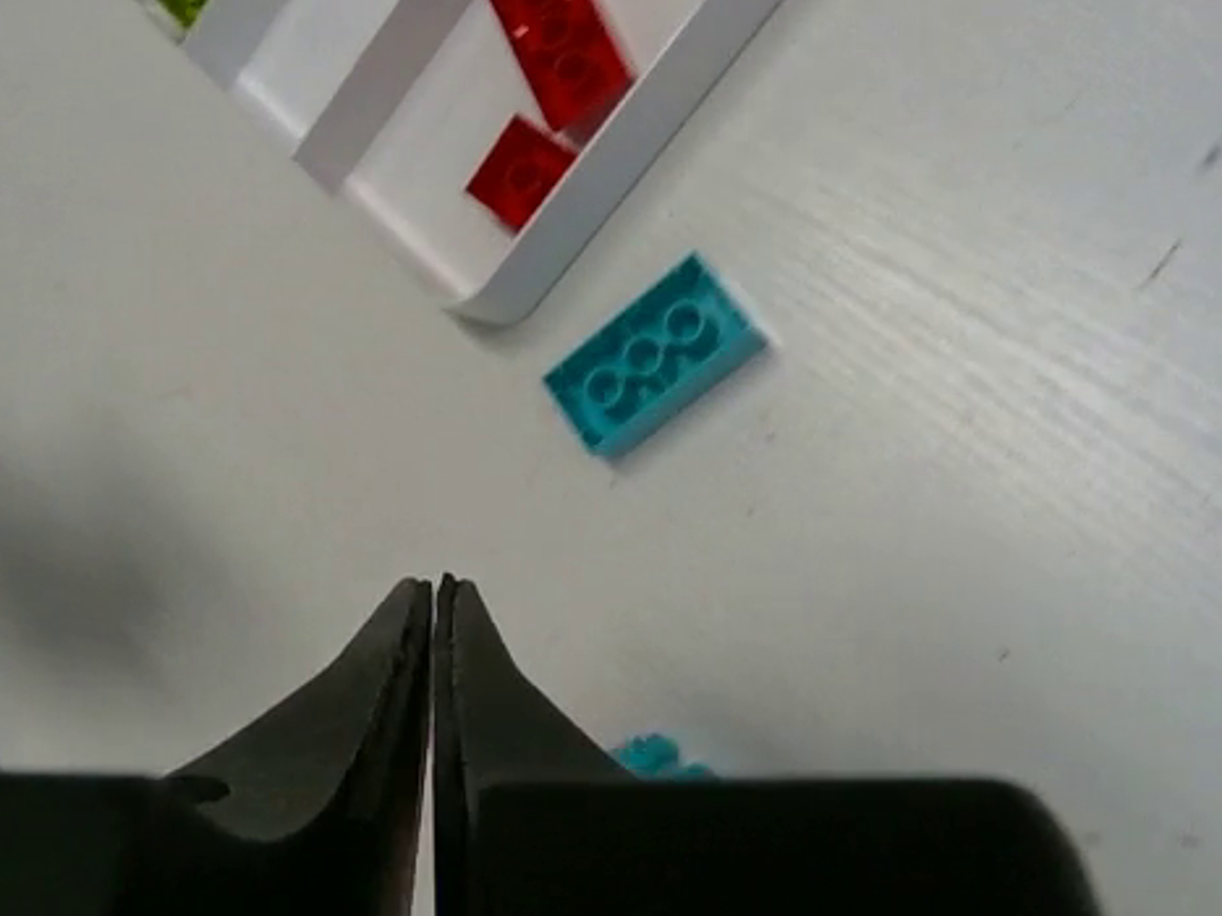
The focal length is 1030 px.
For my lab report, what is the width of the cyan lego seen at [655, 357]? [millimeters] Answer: 36 millimeters
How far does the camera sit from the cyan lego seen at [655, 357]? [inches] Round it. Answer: 13 inches
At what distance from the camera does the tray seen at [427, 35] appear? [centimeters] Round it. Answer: 38 centimeters
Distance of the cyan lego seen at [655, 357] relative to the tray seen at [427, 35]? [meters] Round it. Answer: 0.16 meters
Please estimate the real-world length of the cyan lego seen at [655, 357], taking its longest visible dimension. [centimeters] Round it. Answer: 6 centimeters
